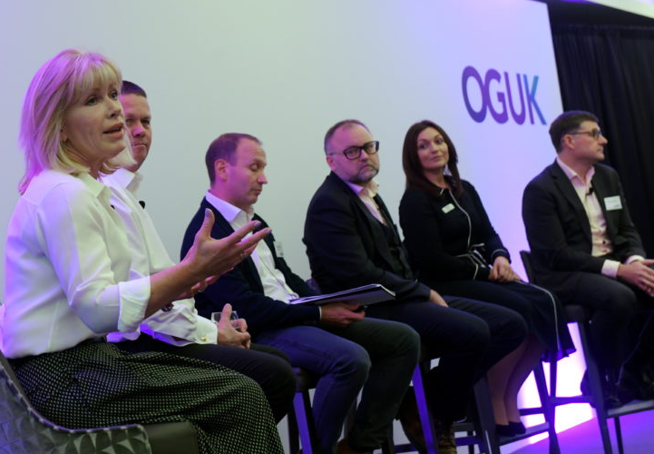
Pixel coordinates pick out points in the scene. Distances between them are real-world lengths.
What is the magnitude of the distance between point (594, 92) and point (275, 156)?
414 centimetres

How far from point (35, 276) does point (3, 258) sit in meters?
1.20

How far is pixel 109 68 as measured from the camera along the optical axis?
1.90 metres

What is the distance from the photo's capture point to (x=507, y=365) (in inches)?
158

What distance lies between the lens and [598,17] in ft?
23.5

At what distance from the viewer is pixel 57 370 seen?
1.71 metres

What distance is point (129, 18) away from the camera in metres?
3.41

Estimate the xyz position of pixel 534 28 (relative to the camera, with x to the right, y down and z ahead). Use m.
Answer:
(1.43, -1.37, 6.04)

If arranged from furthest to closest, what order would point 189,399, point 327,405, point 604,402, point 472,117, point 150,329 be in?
point 472,117, point 604,402, point 327,405, point 150,329, point 189,399

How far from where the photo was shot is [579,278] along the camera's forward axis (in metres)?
4.19

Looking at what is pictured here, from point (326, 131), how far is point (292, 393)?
2.03 meters

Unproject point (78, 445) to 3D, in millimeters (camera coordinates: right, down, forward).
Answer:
(-472, 415, 1656)

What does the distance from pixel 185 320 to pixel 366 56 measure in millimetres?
2600

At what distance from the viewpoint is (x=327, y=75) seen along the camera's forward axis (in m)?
4.31

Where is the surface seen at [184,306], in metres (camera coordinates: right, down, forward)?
(-0.39, 0.22, 2.37)

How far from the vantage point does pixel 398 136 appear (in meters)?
4.68

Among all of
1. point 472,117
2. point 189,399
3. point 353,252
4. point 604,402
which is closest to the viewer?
point 189,399

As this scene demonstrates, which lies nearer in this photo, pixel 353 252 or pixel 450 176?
pixel 353 252

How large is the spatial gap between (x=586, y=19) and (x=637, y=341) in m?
3.71

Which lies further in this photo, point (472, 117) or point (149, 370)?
point (472, 117)

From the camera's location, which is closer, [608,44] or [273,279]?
[273,279]

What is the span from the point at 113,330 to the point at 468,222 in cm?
254

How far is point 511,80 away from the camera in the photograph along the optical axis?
571cm
